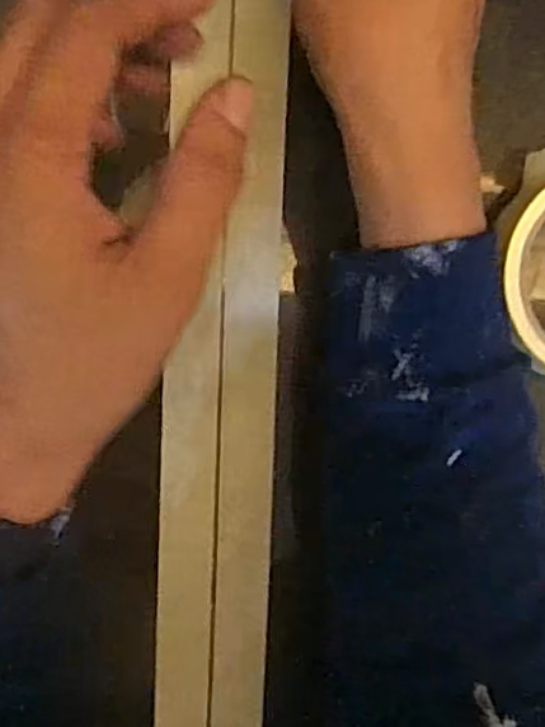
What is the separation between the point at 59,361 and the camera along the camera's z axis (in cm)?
20.1

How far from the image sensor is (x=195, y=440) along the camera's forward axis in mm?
327

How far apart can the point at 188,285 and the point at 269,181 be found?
13.0cm

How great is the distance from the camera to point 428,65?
251 millimetres

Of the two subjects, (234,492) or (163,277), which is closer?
(163,277)

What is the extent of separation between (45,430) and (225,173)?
3.58 inches

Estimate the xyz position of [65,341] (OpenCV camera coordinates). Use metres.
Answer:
(-0.058, -0.006, 0.198)

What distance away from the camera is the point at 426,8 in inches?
9.76

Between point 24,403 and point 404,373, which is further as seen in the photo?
point 404,373

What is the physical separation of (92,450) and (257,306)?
4.87 inches

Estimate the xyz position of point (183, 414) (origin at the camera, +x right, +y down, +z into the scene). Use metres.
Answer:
(-0.041, 0.023, 0.324)

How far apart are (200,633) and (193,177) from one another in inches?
8.67

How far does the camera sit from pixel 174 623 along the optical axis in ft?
1.088

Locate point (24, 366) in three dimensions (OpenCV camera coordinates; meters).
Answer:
(-0.070, 0.001, 0.200)

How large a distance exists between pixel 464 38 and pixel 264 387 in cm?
15.6

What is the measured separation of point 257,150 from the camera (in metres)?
0.323

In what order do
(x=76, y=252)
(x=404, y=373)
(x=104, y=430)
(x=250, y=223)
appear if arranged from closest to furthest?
(x=76, y=252), (x=104, y=430), (x=404, y=373), (x=250, y=223)

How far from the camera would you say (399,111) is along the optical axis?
9.88 inches

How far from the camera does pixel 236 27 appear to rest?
1.035 ft

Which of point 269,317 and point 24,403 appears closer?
point 24,403

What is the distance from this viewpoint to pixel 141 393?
225mm

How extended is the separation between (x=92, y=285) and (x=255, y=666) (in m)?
0.222

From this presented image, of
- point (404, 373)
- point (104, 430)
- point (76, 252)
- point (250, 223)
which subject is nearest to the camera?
point (76, 252)
